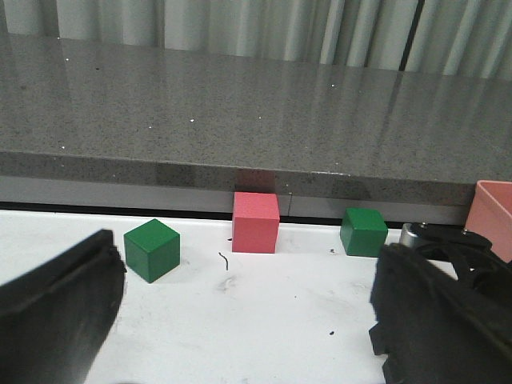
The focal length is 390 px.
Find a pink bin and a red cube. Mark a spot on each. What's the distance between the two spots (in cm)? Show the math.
Pink bin: at (490, 219), depth ~ 53.0 cm
Red cube: at (254, 210), depth ~ 52.0 cm
Offset across the image ~ 31.5 cm
Depth offset = 53.0 - 52.0 = 1.0 cm
Distance = sqrt(offset across the image**2 + depth offset**2) = sqrt(31.5**2 + 1.0**2) = 31.5 cm
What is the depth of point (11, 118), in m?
0.606
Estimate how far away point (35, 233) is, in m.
0.530
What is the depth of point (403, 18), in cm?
105.8
